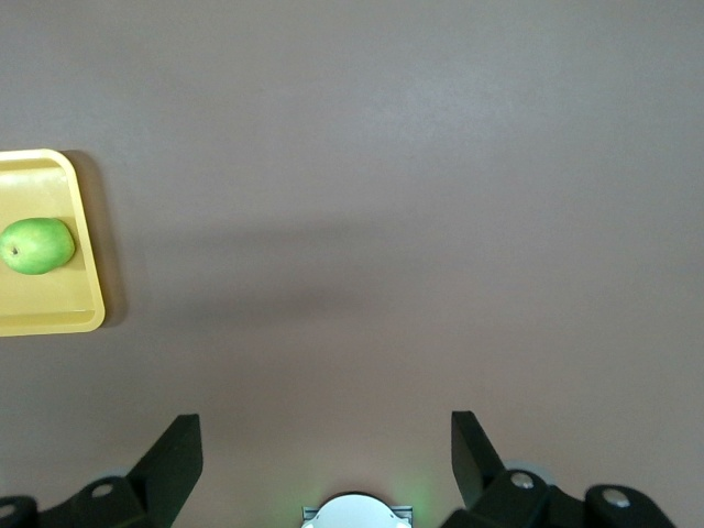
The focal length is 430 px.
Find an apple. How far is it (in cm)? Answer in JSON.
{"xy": [36, 244], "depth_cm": 55.7}
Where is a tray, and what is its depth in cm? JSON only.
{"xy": [50, 315], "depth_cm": 64.9}
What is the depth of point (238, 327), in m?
0.65
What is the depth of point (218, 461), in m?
0.71
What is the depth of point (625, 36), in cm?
52.8
